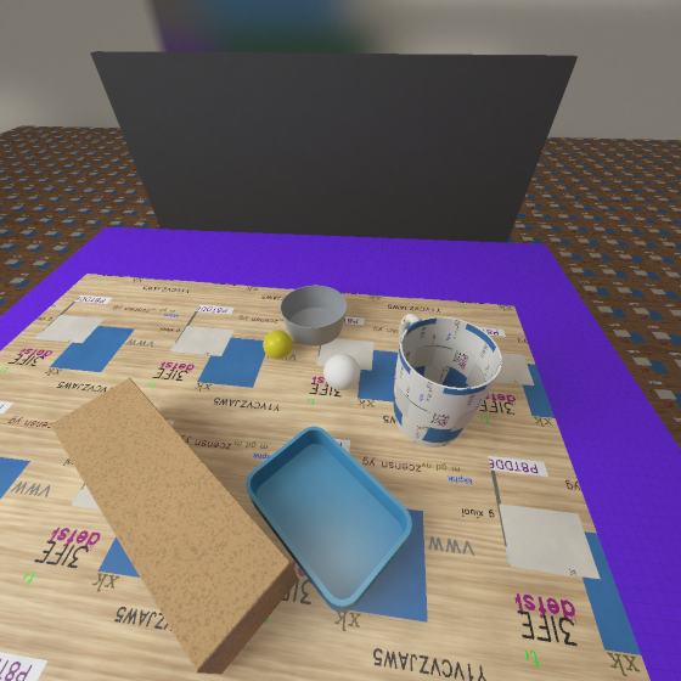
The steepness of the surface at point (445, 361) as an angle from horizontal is 87°.
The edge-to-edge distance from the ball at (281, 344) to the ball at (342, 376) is 50 mm.
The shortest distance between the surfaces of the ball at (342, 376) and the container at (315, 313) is 40 mm.
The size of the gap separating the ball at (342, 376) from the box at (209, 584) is 140 mm.
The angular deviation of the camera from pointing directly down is 45°.
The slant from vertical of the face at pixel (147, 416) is 90°.
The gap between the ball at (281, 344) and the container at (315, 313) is 8 mm.
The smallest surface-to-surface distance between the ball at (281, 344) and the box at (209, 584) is 125 mm.
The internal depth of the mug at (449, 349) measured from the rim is 94 mm.
